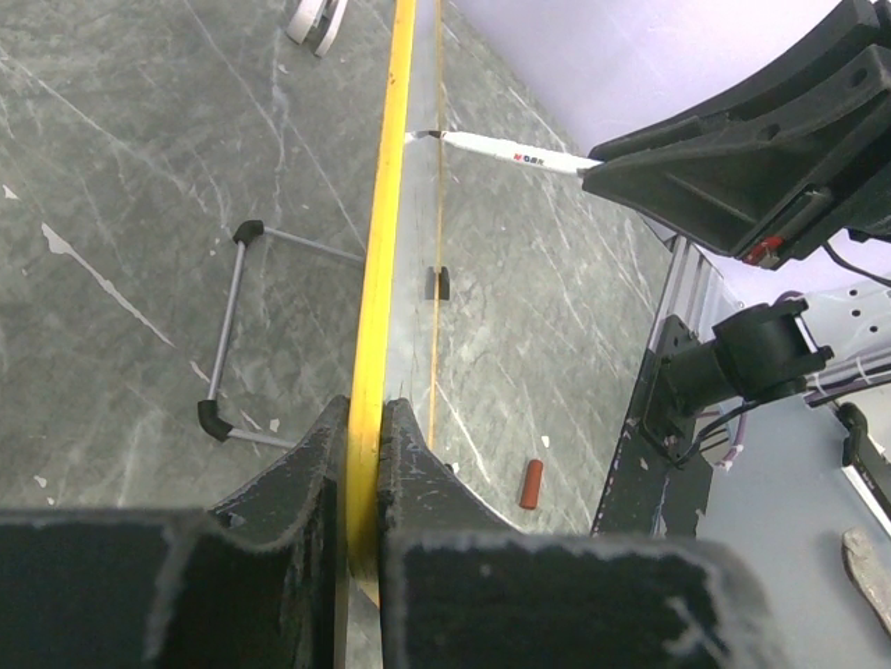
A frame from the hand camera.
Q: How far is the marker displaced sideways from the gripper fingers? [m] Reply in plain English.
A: The left/right gap between the gripper fingers and the marker measures 0.083 m right.
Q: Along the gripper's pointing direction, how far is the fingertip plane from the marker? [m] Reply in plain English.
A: The marker lies ahead of the gripper tips, along the gripper axis, by 0.176 m.
